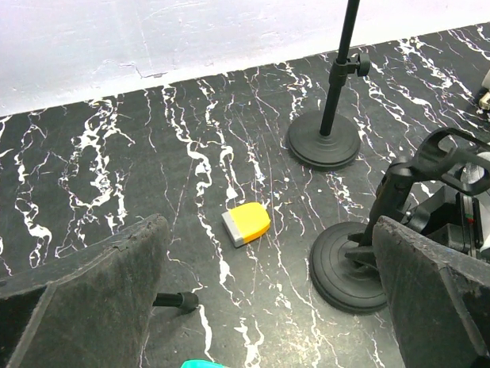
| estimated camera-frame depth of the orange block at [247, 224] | 42.1 centimetres |
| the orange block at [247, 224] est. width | 5.4 centimetres |
